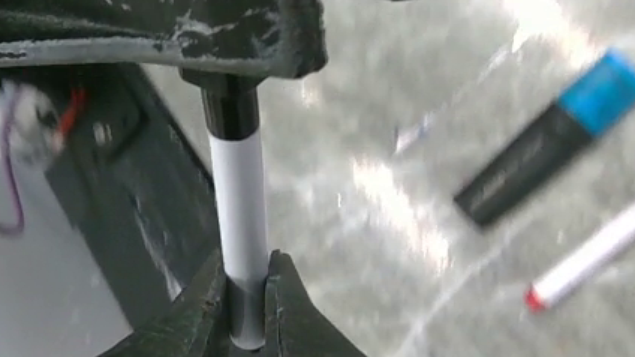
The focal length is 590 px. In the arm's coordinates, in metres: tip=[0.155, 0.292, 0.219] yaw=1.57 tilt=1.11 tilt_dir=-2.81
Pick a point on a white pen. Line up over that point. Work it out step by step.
White pen: at (237, 210)
Going straight down, the gripper lands at: (468, 269)
Error right in the picture ~ 0.017 m (measured parallel to the ground, though from here the point appears left of the landing spot)
Error up in the picture ~ 0.010 m
Picture right, in the arm's axes = (cos(yaw), sin(yaw)) = (cos(1.57), sin(1.57)) = (0.001, 1.000)
Picture up, in the arm's axes = (-sin(yaw), cos(yaw)) = (-1.000, 0.001)
Move = error right * picture right + error up * picture up = 0.017 * (0.001, 1.000) + 0.010 * (-1.000, 0.001) = (-0.010, 0.017) m
Goal = tip + move = (0.155, 0.292) + (-0.010, 0.017) = (0.145, 0.309) m
Length of the move = sqrt((-0.010)**2 + 0.017**2) = 0.01972 m
Lined up before the move (within 0.02 m)? 0.01972 < 0.02, so yes
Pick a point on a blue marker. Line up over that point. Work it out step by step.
Blue marker: at (548, 138)
Going straight down, the gripper lands at: (468, 269)
Error right in the picture ~ 0.047 m
Error up in the picture ~ 0.064 m
Picture right, in the arm's axes = (cos(yaw), sin(yaw)) = (cos(1.57), sin(1.57)) = (0.001, 1.000)
Picture up, in the arm's axes = (-sin(yaw), cos(yaw)) = (-1.000, 0.001)
Move = error right * picture right + error up * picture up = 0.047 * (0.001, 1.000) + 0.064 * (-1.000, 0.001) = (-0.064, 0.047) m
Goal = tip + move = (0.155, 0.292) + (-0.064, 0.047) = (0.091, 0.339) m
Length of the move = sqrt((-0.064)**2 + 0.047**2) = 0.079 m
Lined up before the move (within 0.02 m)? 0.079 >= 0.02, so no
